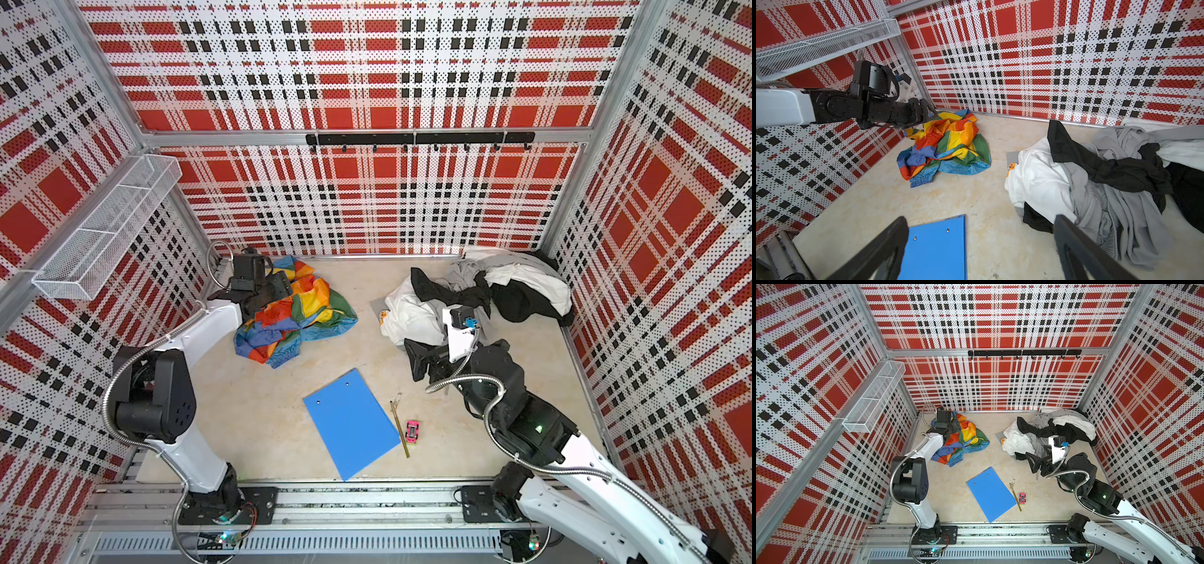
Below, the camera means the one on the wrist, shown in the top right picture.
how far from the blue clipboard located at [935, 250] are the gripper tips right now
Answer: Something like 36.5 centimetres.
